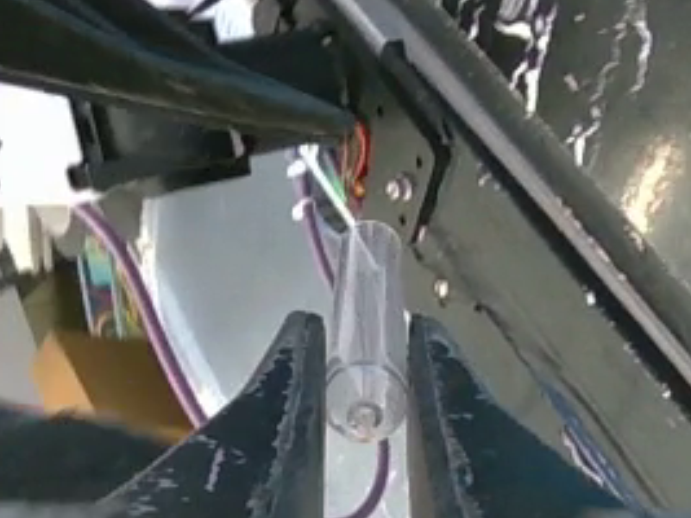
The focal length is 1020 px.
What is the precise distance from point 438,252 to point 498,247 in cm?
5.1

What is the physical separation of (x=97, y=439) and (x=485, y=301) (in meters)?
0.30

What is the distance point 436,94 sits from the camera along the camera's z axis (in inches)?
19.06

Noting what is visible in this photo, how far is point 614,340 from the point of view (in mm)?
406

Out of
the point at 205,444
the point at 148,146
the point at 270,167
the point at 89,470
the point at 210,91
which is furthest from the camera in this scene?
the point at 270,167

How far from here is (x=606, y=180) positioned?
1.265 feet

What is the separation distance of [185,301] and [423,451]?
0.86 meters

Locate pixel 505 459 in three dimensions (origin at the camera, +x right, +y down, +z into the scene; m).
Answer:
(0.014, 0.018, 0.090)

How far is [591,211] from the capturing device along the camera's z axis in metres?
0.42

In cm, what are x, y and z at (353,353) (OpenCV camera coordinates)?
(0.1, 1.3, 14.2)

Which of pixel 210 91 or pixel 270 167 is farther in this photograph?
pixel 270 167

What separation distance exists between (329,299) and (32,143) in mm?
234

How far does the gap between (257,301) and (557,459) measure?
2.228 feet

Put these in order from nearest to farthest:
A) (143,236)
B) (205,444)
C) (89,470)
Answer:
(205,444) → (89,470) → (143,236)

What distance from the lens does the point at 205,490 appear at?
84 mm

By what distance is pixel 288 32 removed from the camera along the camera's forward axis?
1.732 feet

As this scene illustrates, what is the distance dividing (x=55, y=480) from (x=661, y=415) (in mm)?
269

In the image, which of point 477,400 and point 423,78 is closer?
point 477,400

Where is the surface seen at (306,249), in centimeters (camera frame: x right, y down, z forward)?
(-2.4, -0.6, 65.4)

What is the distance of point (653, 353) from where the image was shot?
39.8 cm

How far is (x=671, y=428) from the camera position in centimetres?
38.9

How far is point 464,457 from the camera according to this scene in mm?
91
